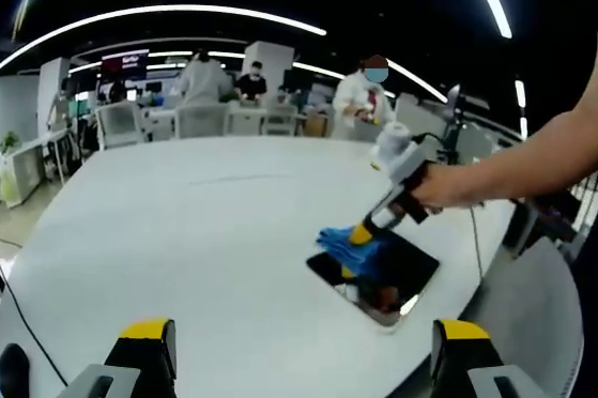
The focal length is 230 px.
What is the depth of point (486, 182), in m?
0.221
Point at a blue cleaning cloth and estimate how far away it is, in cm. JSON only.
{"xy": [361, 257], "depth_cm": 35.0}
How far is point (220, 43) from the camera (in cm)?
401.1
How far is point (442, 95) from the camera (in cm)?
428.5
